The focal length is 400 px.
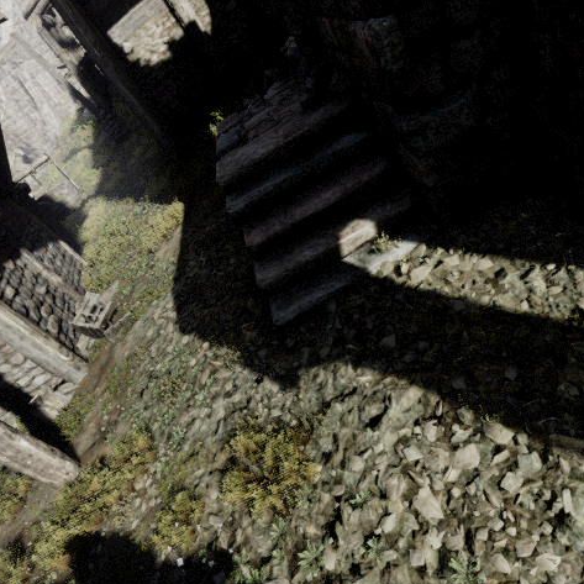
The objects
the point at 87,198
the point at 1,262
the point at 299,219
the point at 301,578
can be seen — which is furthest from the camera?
the point at 87,198

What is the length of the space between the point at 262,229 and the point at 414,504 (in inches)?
157

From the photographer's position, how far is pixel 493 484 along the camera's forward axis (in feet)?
9.40

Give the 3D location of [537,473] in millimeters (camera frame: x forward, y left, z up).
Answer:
(2756, -1821, -1349)

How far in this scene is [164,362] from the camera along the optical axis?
628cm

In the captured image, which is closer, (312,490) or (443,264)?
(312,490)

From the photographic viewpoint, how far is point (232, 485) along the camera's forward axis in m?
3.91

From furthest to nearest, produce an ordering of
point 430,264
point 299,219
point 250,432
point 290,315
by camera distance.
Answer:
1. point 299,219
2. point 290,315
3. point 430,264
4. point 250,432

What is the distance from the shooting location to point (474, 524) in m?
2.77

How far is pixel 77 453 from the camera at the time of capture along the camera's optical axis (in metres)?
6.10

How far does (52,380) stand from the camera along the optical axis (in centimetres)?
740

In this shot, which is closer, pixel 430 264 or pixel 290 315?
pixel 430 264

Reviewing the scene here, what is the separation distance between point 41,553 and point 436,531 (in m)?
4.85

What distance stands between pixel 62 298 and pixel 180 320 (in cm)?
382

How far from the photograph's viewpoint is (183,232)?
9005mm

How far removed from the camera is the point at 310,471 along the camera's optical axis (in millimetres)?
3639

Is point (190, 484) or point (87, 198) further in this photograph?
point (87, 198)

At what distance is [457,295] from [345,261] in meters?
1.67

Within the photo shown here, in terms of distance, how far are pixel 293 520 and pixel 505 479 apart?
1890 millimetres

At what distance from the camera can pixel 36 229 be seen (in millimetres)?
10453

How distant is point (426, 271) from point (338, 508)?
2678mm

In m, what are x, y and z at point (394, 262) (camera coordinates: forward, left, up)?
(4.89, -1.29, 0.35)

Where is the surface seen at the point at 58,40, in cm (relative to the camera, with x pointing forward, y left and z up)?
(2123, 1162, 1252)
